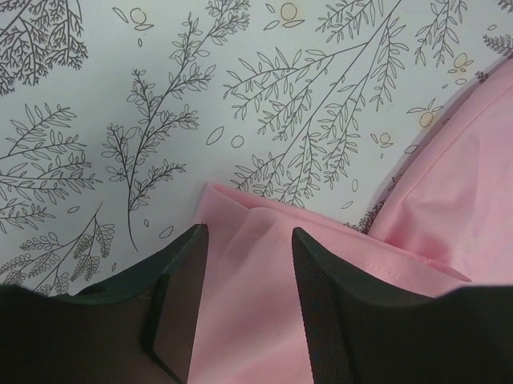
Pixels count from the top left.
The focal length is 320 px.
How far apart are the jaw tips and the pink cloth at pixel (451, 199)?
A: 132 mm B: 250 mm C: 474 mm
A
